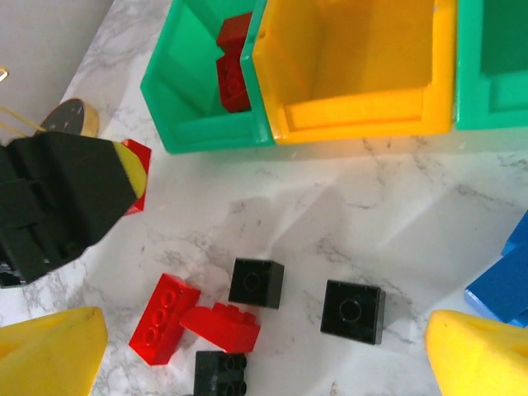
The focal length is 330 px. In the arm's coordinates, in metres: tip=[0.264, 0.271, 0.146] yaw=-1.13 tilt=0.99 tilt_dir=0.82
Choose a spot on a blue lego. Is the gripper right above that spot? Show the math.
Blue lego: pixel (497, 294)
Going straight down, the gripper lands at: (363, 342)
Error right in the image ~ 0.065 m
Error up in the image ~ 0.017 m
Image right, in the arm's axes = (cos(yaw), sin(yaw)) = (cos(-1.13), sin(-1.13)) = (0.427, -0.904)
Image up, in the arm's axes = (-sin(yaw), cos(yaw)) = (0.904, 0.427)
Move = error right * image right + error up * image up = 0.065 * (0.427, -0.904) + 0.017 * (0.904, 0.427) = (0.043, -0.052) m
Goal = tip + move = (0.264, 0.271) + (0.043, -0.052) = (0.307, 0.219) m
Length of the move = sqrt(0.043**2 + (-0.052)**2) = 0.067 m
Lined up (within 0.02 m)? 0.067 >= 0.02, so no
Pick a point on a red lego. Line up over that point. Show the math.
Red lego: pixel (154, 340)
Going straight down, the gripper lands at: (363, 342)
Error right in the image ~ -0.159 m
Error up in the image ~ 0.004 m
Image right, in the arm's axes = (cos(yaw), sin(yaw)) = (cos(-1.13), sin(-1.13)) = (0.427, -0.904)
Image up, in the arm's axes = (-sin(yaw), cos(yaw)) = (0.904, 0.427)
Move = error right * image right + error up * image up = -0.159 * (0.427, -0.904) + 0.004 * (0.904, 0.427) = (-0.064, 0.145) m
Goal = tip + move = (0.264, 0.271) + (-0.064, 0.145) = (0.200, 0.416) m
Length of the move = sqrt((-0.064)**2 + 0.145**2) = 0.158 m
Lined up before the move (within 0.02 m)? 0.158 >= 0.02, so no
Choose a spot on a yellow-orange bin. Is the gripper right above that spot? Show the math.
Yellow-orange bin: pixel (349, 69)
Going straight down, the gripper lands at: (363, 342)
Error right in the image ~ 0.012 m (as if seen from straight overhead; perspective puts the point's pixel left of the landing spot)
Error up in the image ~ 0.211 m
Image right, in the arm's axes = (cos(yaw), sin(yaw)) = (cos(-1.13), sin(-1.13)) = (0.427, -0.904)
Image up, in the arm's axes = (-sin(yaw), cos(yaw)) = (0.904, 0.427)
Move = error right * image right + error up * image up = 0.012 * (0.427, -0.904) + 0.211 * (0.904, 0.427) = (0.196, 0.079) m
Goal = tip + move = (0.264, 0.271) + (0.196, 0.079) = (0.460, 0.350) m
Length of the move = sqrt(0.196**2 + 0.079**2) = 0.211 m
Lined up (within 0.02 m)? 0.211 >= 0.02, so no
